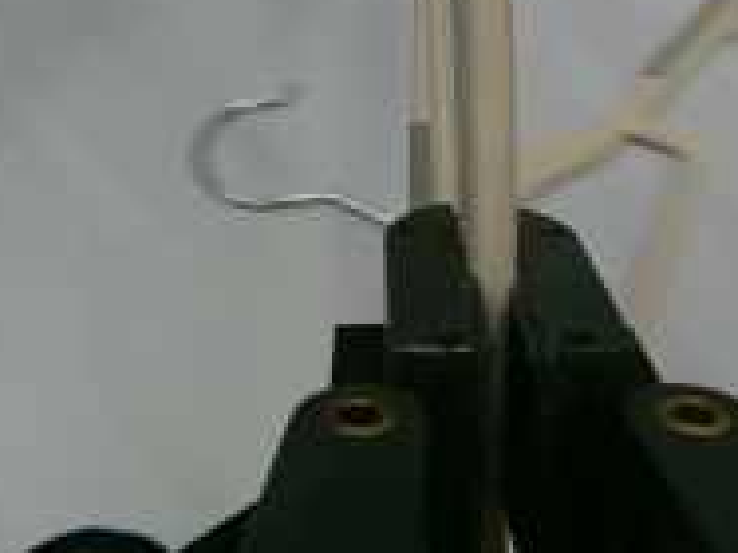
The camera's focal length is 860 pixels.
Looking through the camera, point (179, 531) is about eight inches away.
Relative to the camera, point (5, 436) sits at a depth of nine inches.
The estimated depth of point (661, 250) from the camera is ten inches.
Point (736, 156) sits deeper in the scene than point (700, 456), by eight inches.
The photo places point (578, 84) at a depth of twelve inches.
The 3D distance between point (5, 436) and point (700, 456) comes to eight inches.
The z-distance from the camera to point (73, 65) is twelve inches.
